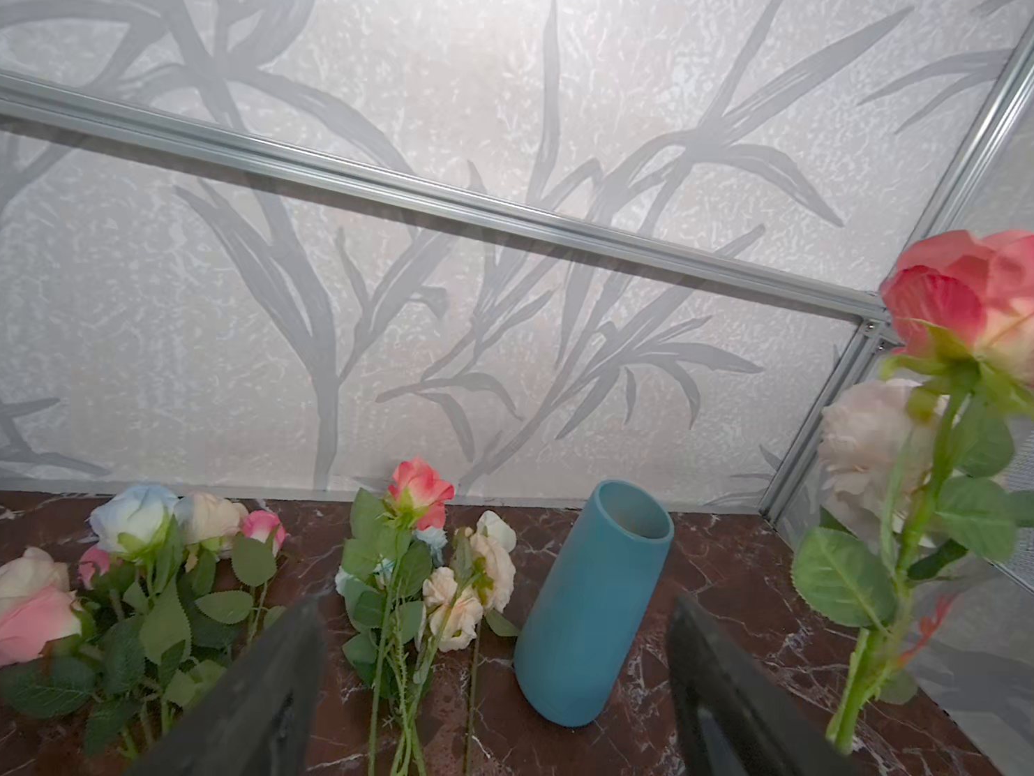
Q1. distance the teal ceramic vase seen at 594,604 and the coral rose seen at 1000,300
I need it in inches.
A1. It comes to 12.8 inches.

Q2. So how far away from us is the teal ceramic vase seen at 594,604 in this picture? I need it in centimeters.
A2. Roughly 39.9 centimeters from the viewpoint.

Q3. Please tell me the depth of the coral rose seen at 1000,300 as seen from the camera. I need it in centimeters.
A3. Somewhere near 19.4 centimeters.

